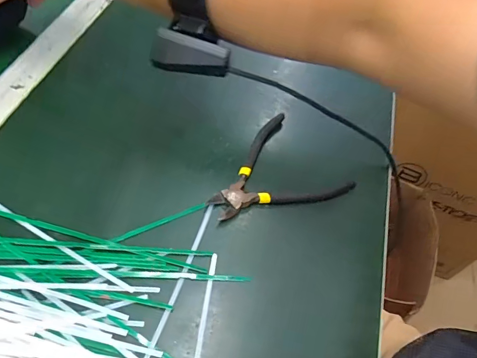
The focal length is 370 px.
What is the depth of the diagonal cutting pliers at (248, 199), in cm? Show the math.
Opposite edges: (282, 125), (206, 204)
Physical size across the line of sight ≈ 10.7 cm
Size in pixels = √((282 - 206)² + (204 - 125)²) = 110 px
Depth = focal length · physical size / size in pixels = 370 · 10.7 / 110 = 36.0 cm
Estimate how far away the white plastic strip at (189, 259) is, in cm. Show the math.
Opposite edges: (212, 204), (153, 346)
Physical size across the line of sight ≈ 13.0 cm
Size in pixels = √((212 - 153)² + (346 - 204)²) = 154 px
Depth = focal length · physical size / size in pixels = 370 · 13.0 / 154 = 31.2 cm
